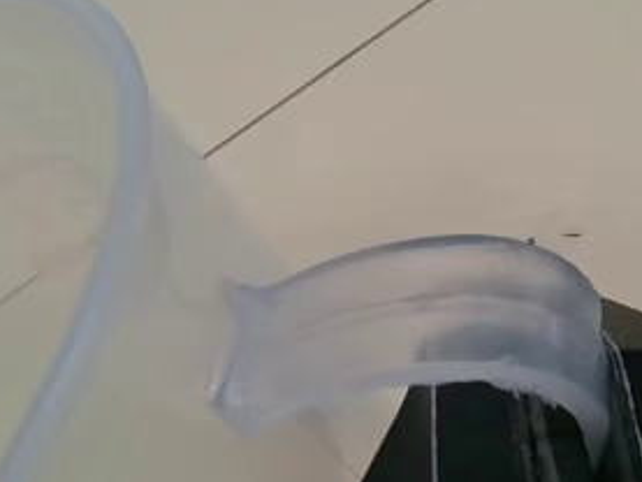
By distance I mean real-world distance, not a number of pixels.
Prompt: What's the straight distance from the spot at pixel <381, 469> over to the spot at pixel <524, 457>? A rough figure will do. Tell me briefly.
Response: 1 centimeter

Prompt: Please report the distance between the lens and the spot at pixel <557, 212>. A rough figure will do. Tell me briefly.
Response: Close to 22 centimeters.

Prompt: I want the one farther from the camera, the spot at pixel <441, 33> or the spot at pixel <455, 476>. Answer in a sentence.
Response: The spot at pixel <441, 33> is deeper.

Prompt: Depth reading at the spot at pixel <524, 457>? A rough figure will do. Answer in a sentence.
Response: The depth is 6 centimeters.

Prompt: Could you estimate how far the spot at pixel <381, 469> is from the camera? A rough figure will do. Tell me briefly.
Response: Roughly 6 centimeters from the viewpoint.

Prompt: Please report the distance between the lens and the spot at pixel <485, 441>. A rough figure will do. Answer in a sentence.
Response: The spot at pixel <485, 441> sits about 6 centimeters away.

